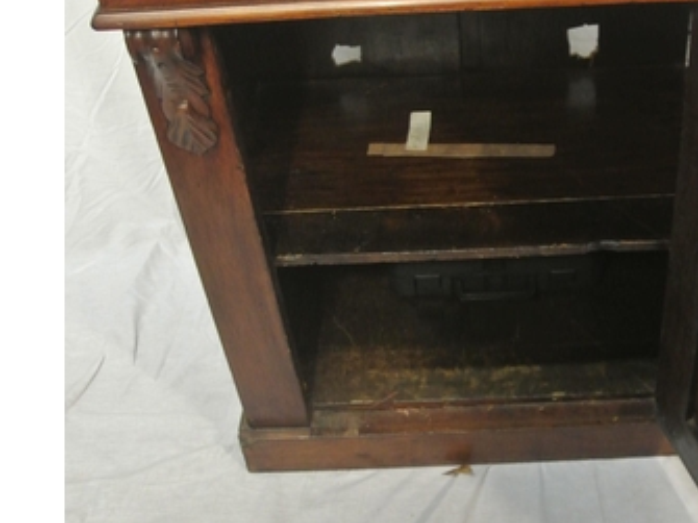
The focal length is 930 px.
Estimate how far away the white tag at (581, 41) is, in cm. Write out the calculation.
Opposite edges: (584, 24), (584, 59)
Actual size: about 5.6 cm
Apparent size = 59 - 24 = 35 px
Distance = focal length * actual size / apparent size = 930 * 5.6 / 35 = 148.8 cm
